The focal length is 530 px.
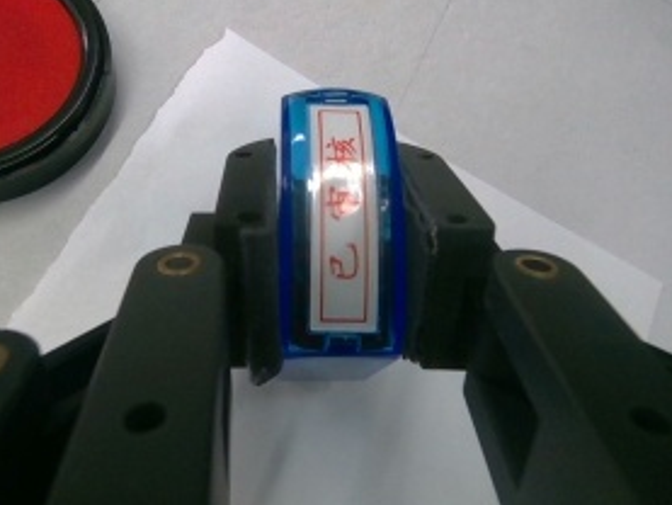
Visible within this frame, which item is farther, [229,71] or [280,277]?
[229,71]

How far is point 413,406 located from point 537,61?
0.118 meters

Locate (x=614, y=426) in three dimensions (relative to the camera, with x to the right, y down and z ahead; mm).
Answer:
(26, 16, 52)

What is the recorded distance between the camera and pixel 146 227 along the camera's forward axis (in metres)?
0.128

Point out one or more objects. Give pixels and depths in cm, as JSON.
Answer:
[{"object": "blue stamp", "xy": [338, 231], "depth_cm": 7.8}]

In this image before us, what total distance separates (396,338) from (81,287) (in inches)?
3.06

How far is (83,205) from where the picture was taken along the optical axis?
0.126 metres

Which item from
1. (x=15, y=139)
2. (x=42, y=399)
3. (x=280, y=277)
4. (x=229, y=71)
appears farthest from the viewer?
(x=229, y=71)

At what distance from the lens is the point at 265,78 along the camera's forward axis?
14.8 centimetres

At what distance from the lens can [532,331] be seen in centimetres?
6.4

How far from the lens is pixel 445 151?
0.156 m

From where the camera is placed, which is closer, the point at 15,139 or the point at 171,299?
the point at 171,299

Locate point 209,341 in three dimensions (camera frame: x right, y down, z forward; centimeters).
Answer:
(-1.5, 1.0, 6.1)

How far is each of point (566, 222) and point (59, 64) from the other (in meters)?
0.144

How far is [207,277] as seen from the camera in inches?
2.85

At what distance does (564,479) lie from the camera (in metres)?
0.057

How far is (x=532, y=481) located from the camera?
6.4 centimetres

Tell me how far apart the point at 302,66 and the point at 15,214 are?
0.286 feet
